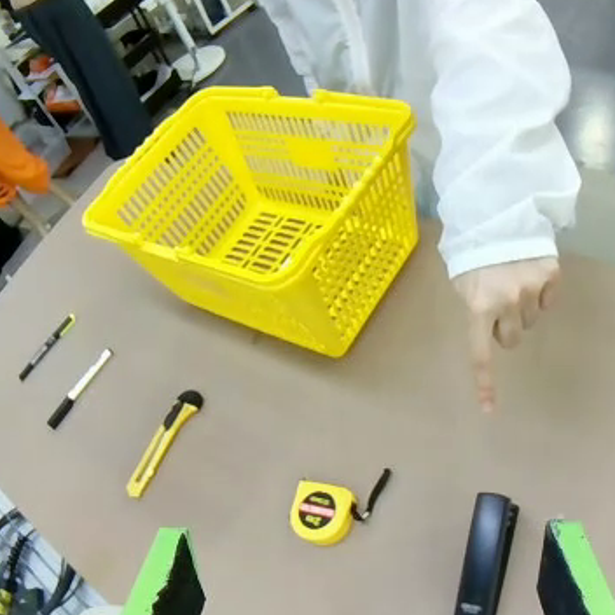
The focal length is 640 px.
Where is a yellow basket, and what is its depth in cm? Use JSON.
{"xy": [264, 205], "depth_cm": 88.7}
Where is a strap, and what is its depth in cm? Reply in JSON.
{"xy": [385, 479], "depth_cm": 60.8}
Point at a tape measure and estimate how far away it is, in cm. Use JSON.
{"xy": [322, 514], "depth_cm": 58.4}
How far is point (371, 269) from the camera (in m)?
0.667
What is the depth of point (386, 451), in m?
0.628
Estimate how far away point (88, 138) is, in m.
3.092
